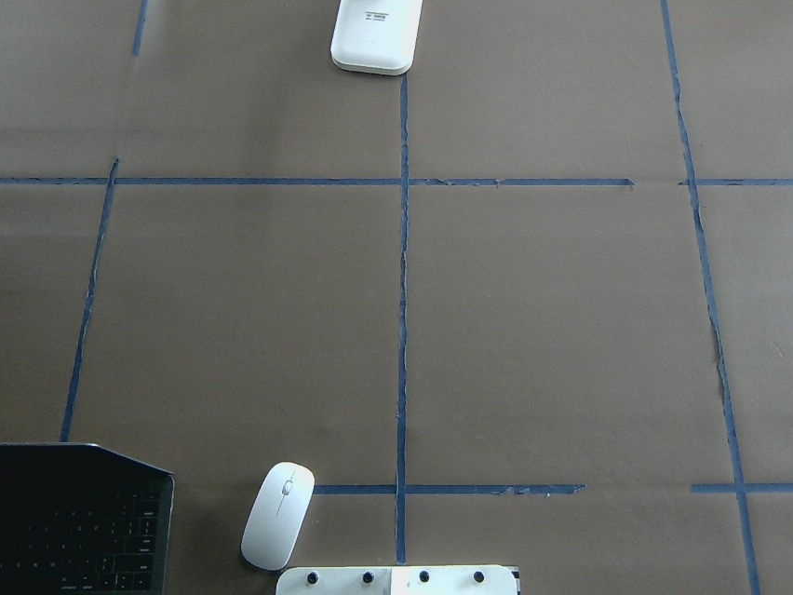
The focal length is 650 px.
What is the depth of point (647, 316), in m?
0.831
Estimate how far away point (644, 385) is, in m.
0.798
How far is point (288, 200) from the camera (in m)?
0.891
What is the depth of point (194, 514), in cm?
74.3
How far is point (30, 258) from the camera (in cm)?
85.3
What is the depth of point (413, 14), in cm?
98.0
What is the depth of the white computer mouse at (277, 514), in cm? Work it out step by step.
True size ≈ 5.7 cm
Edges: (253, 506), (301, 523)
Apparent size = √((301 - 253)² + (523 - 506)²) = 51 px
Distance from the camera = focal length × true size / apparent size = 650 × 5.7 / 51 = 72.6 cm
